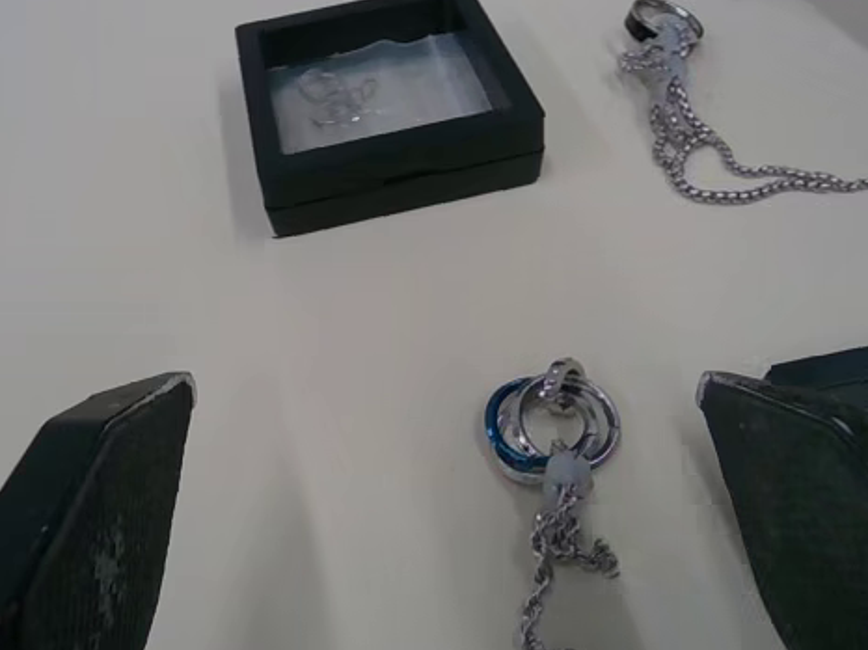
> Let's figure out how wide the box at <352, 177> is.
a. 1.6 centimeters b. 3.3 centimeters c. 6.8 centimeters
c
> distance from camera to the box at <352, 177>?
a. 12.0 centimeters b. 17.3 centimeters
b
